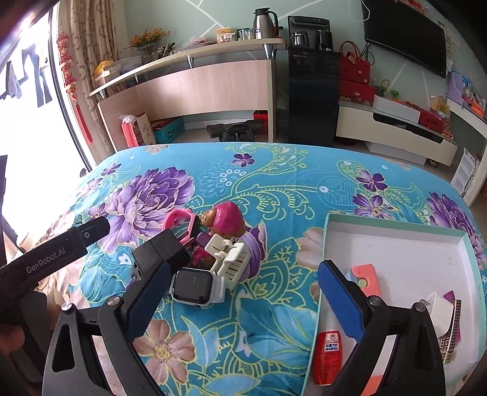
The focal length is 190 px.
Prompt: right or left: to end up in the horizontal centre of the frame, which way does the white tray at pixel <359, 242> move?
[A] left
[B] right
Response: [A]

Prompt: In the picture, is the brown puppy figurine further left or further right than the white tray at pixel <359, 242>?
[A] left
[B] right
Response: [A]

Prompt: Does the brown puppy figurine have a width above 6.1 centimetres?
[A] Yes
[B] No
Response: [B]

